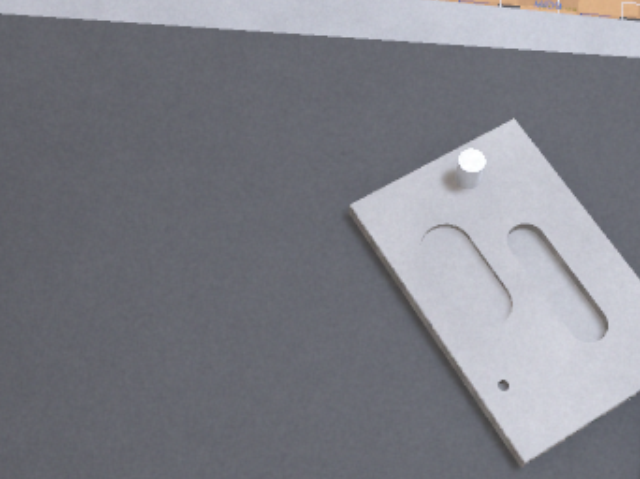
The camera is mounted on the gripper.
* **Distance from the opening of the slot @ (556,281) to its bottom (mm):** 5 mm
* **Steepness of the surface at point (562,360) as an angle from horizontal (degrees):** 0°
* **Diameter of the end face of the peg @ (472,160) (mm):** 12 mm
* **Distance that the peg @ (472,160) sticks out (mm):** 15 mm
